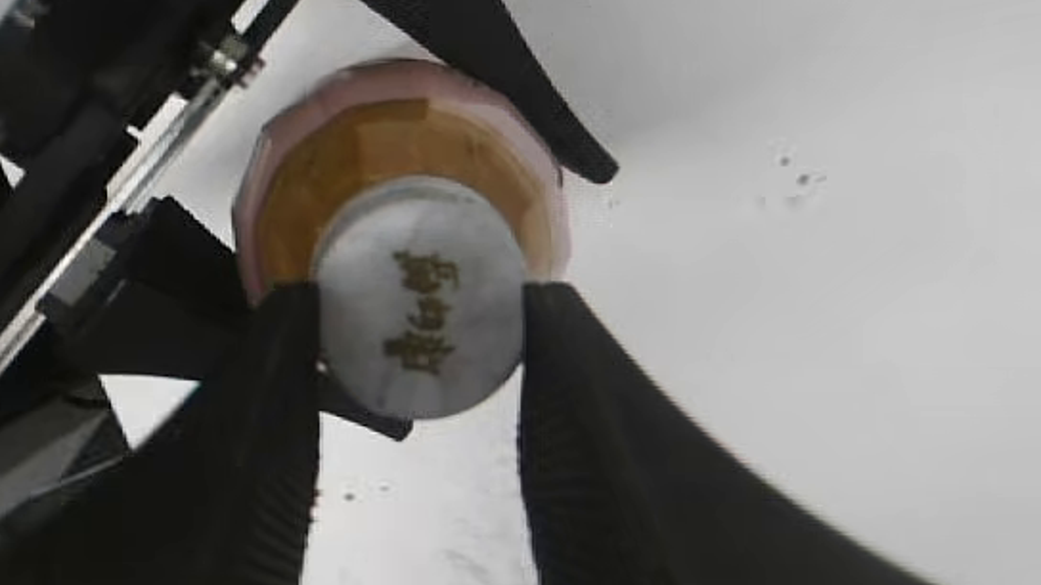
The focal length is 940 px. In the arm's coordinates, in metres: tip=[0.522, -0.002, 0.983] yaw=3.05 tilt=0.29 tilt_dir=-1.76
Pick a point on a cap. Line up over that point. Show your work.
Cap: pixel (421, 297)
Where the gripper would land: (424, 358)
Gap right in the image ≈ -0.001 m
Gap up in the image ≈ 0.009 m
Image right, in the arm's axes = (cos(yaw), sin(yaw)) = (cos(3.05), sin(3.05)) = (-0.996, 0.091)
Image up, in the arm's axes = (-sin(yaw), cos(yaw)) = (-0.091, -0.996)
Move = gap right × image right + gap up × image up = -0.001 × (-0.996, 0.091) + 0.009 × (-0.091, -0.996) = (0.000, -0.009) m
Target = tip + move = (0.522, -0.002) + (0.000, -0.009) = (0.522, -0.011) m
Distance to move = √(0.000² + (-0.009)²) = 0.009 m
Lined up already (within 0.02 m)? 0.009 < 0.02, so yes
